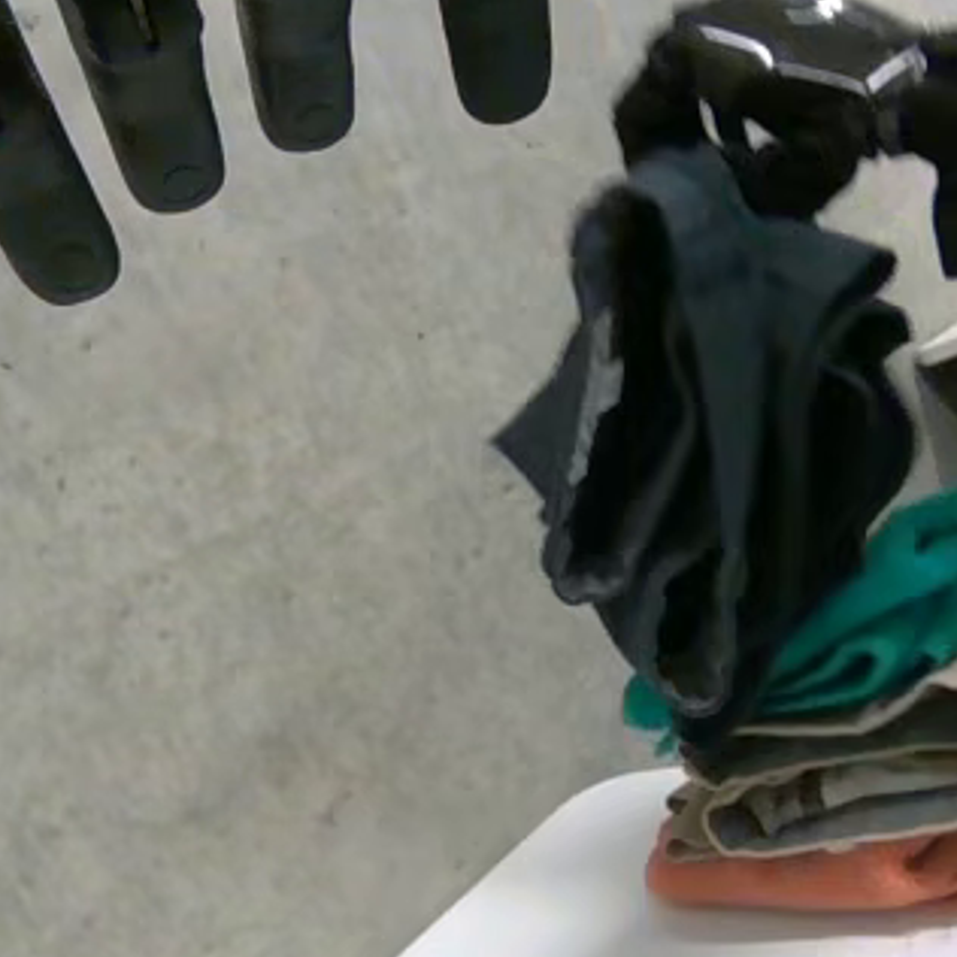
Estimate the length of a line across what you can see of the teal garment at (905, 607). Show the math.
Actual span: about 6.2 cm
Endpoints: (870, 549), (940, 666)
Span in the image = sqrt((940 - 870)^2 + (666 - 549)^2) = 136 px
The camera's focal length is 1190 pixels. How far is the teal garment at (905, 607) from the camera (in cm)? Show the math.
Depth = focal length * actual span / span in the image = 1190 * 6.2 / 136 = 54.2 cm
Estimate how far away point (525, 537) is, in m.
0.991
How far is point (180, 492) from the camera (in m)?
0.759
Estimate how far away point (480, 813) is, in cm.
88.3
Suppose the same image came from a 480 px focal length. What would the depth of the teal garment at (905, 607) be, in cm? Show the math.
Depth = focal length * actual span / span in the image = 480 * 6.2 / 136 = 21.9 cm
